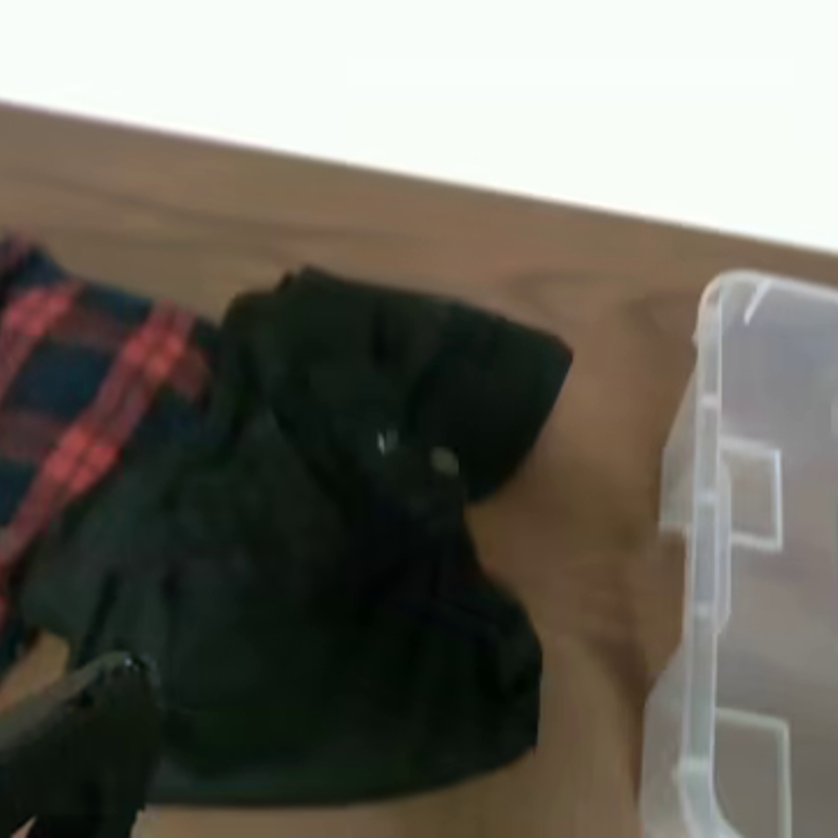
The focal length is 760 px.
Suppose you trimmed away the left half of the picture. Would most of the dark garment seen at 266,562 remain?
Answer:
No.
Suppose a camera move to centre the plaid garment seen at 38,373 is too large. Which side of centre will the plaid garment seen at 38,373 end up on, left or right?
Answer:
Right.
